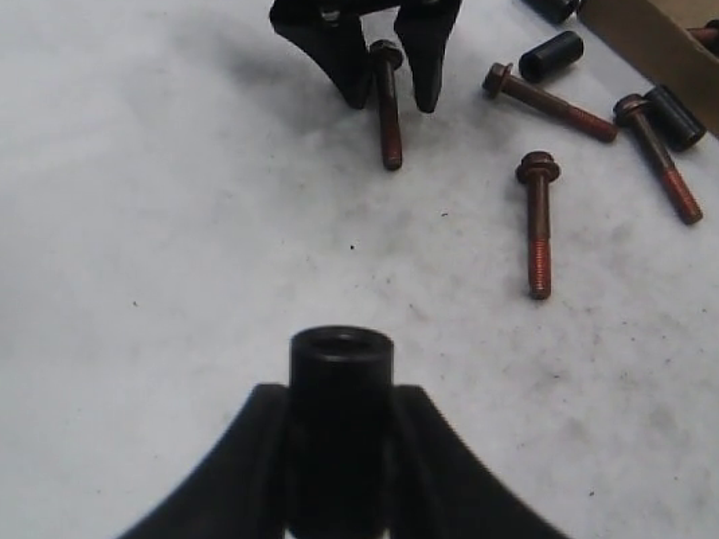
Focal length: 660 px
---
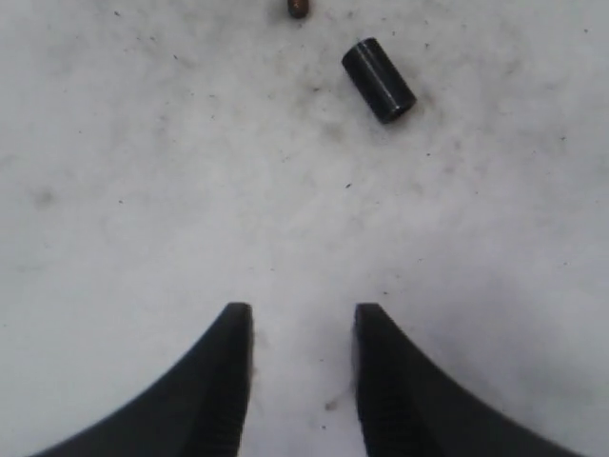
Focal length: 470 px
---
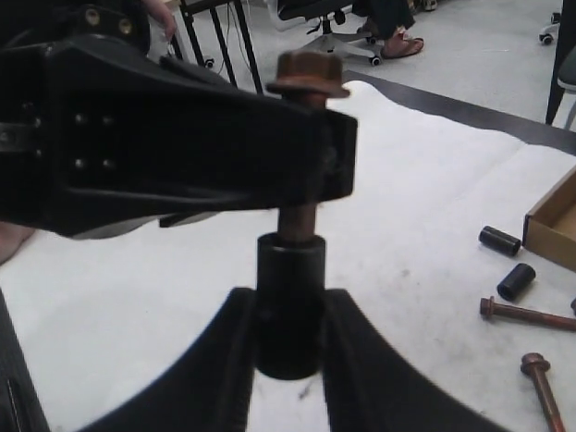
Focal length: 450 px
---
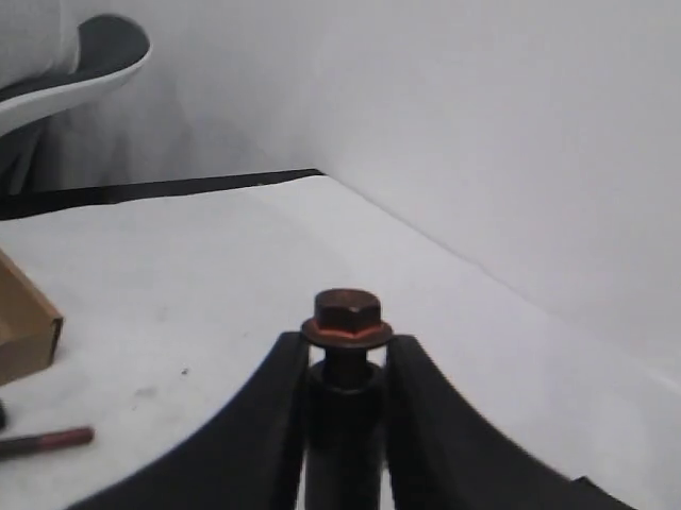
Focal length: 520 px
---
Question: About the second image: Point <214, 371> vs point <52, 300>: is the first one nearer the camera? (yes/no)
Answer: Yes.

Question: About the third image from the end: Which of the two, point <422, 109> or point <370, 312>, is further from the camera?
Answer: Point <422, 109>.

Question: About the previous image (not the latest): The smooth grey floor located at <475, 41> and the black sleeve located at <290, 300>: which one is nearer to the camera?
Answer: The black sleeve.

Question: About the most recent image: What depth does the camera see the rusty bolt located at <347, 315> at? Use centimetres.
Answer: 10.6 cm.

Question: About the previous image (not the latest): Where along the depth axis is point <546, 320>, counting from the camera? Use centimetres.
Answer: 37.4 cm.

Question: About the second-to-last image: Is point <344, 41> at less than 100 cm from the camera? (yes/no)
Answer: No.

